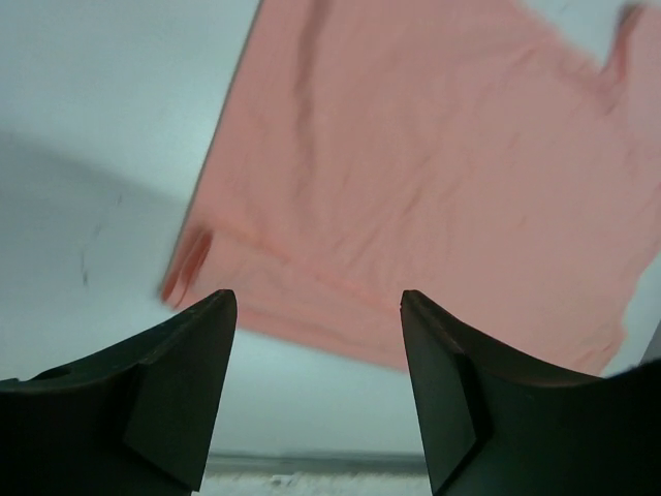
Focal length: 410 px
(1) How far does the camera sit from the spot at (128, 209)?
Solution: Maybe 25.0 centimeters.
(2) What's the depth of the spot at (109, 448) in this frame?
Solution: 6.8 centimeters, roughly.
(3) Let me know the depth of the spot at (178, 259).
Solution: The spot at (178, 259) sits about 27.2 centimeters away.
(4) How far into the scene is the spot at (235, 289), counting from the camera?
Solution: It's about 29.6 centimeters away.
(5) Distance from the spot at (109, 448) to the spot at (128, 209)?
Solution: About 21.2 centimeters apart.
(6) What's the distance to the spot at (43, 347) from the camera position?
Solution: It's roughly 24.9 centimeters from the lens.
(7) From the camera, how far is the spot at (355, 219)?
Solution: 32.5 centimeters or so.
